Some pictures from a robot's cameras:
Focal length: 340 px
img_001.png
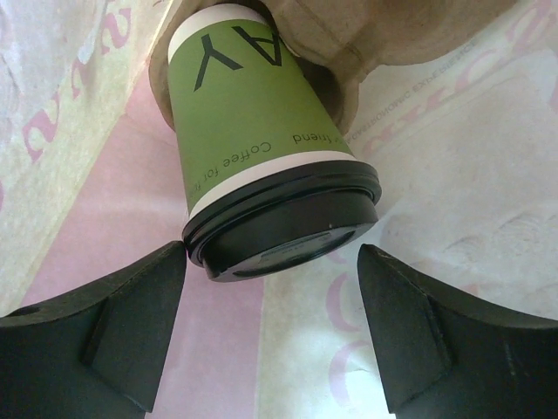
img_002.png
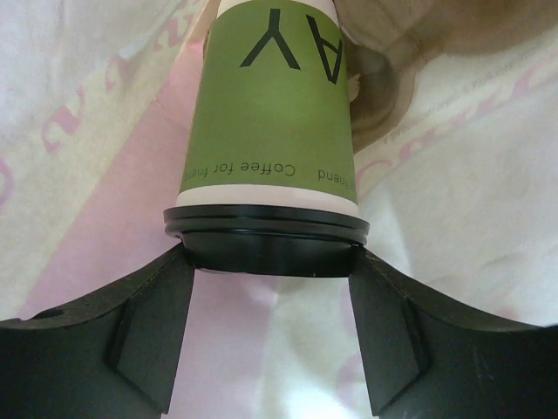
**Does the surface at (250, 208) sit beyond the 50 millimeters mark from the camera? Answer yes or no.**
Yes

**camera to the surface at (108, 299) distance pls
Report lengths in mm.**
83

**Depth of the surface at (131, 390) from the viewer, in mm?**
82

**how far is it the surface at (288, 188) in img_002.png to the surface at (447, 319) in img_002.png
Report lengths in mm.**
64

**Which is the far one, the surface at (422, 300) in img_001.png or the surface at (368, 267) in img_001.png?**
surface at (368, 267) in img_001.png

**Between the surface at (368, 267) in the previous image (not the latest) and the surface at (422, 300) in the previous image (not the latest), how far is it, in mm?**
46

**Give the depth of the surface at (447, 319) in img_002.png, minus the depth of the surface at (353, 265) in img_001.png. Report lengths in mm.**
-162

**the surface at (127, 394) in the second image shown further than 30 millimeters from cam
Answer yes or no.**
Yes

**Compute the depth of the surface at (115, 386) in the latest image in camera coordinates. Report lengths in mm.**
74

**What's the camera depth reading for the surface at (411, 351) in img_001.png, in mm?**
91

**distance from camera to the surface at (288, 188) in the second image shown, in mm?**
117

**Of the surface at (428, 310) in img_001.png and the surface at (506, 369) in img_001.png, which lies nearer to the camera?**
surface at (506, 369) in img_001.png

